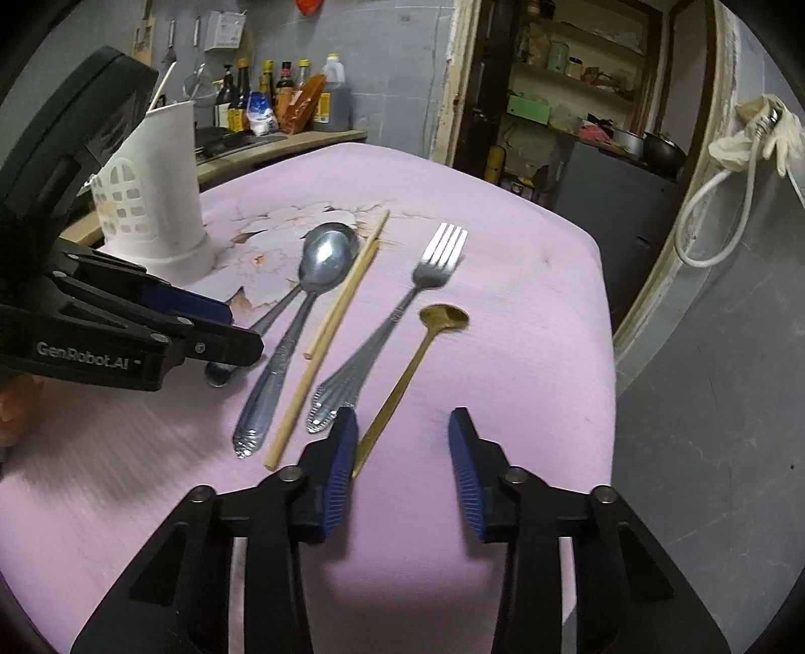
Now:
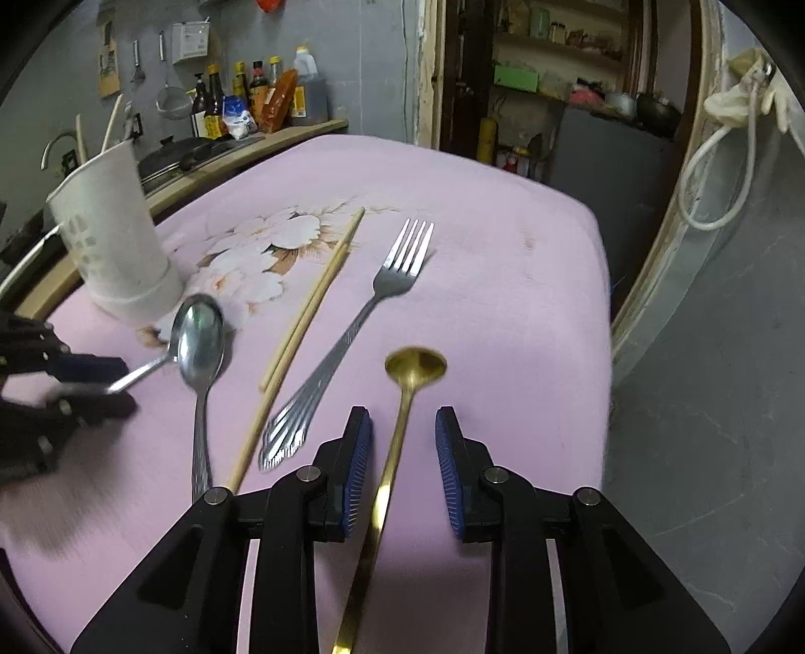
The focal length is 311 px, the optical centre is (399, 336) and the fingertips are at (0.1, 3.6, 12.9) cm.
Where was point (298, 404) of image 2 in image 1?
[348, 373]
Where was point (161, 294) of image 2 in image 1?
[197, 260]
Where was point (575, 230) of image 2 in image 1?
[584, 253]
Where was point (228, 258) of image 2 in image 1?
[266, 238]
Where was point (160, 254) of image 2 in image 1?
[200, 223]
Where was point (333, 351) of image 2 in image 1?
[383, 327]
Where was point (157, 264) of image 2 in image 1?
[196, 231]
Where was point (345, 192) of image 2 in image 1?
[377, 195]
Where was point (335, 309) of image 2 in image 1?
[372, 295]
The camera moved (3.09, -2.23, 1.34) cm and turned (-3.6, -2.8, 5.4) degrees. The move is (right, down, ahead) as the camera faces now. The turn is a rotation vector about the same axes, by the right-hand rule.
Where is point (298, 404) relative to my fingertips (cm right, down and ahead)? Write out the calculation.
Same point in image 1: (348, 373)
Lens distortion: too large to triangulate
Depth ≈ 14.0 cm
Right of the camera ≈ -4.8 cm
Down from the camera ≈ 3.3 cm
From the fingertips = (right, down, depth) − fingertips = (-4.8, 3.3, 14.0) − (0.1, 3.6, 12.9) = (-4.9, -0.3, 1.1) cm
Between the fingers? maybe
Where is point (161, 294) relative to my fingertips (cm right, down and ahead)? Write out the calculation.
Same point in image 1: (197, 260)
Lens distortion: too large to triangulate
Depth ≈ 17.9 cm
Right of the camera ≈ -17.7 cm
Down from the camera ≈ -3.1 cm
From the fingertips = (right, down, depth) − fingertips = (-17.7, -3.1, 17.9) − (0.1, 3.6, 12.9) = (-17.8, -6.7, 5.0) cm
Between the fingers? no
